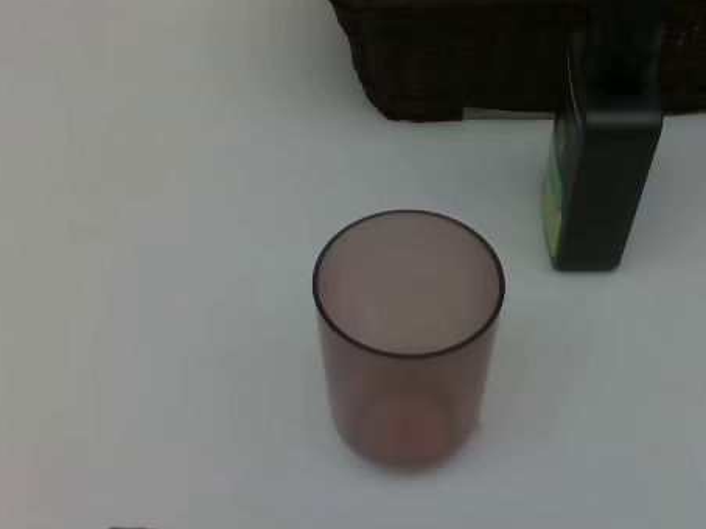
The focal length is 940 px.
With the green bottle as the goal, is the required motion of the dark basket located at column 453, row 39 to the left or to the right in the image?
right
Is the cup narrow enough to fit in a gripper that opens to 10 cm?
yes
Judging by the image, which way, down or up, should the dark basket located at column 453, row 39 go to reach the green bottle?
down
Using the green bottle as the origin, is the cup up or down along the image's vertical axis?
down
